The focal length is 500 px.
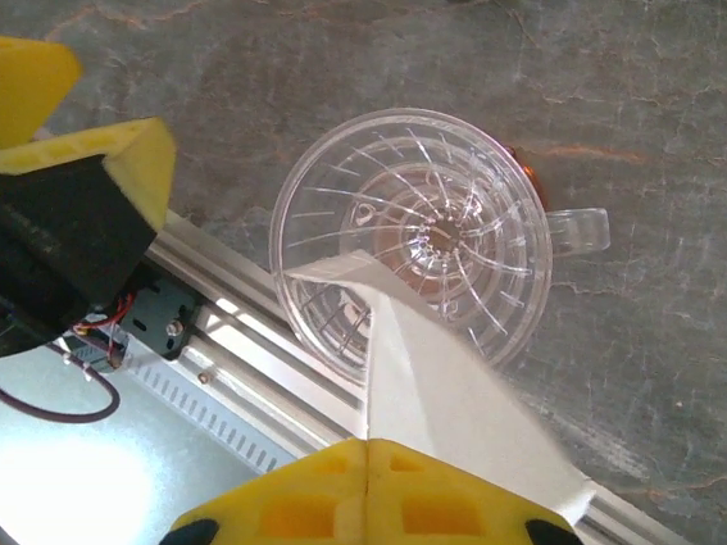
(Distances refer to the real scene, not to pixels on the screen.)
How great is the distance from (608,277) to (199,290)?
31.4cm

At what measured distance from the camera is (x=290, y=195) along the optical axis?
0.631ft

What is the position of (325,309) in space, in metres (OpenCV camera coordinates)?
(-0.015, 0.015, 0.203)

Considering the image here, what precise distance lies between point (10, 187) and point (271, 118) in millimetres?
249

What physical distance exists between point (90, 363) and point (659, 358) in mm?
483

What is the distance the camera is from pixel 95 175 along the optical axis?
159 mm

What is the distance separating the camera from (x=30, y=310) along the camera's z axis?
17.3 centimetres

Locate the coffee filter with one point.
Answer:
(449, 402)

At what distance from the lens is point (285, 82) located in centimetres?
36.5

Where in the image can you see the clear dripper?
[468,216]

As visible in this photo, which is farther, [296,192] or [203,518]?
[296,192]

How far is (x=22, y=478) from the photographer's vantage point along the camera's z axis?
55.8 cm

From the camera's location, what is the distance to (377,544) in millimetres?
58

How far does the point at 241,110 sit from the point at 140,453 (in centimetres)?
33.9

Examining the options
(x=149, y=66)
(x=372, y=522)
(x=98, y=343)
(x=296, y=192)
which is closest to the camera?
(x=372, y=522)

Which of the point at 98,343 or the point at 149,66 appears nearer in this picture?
the point at 149,66

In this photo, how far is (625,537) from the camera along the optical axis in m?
0.33

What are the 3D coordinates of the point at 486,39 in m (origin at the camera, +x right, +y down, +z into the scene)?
(0.077, -0.146, 0.311)

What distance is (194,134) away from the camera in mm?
401
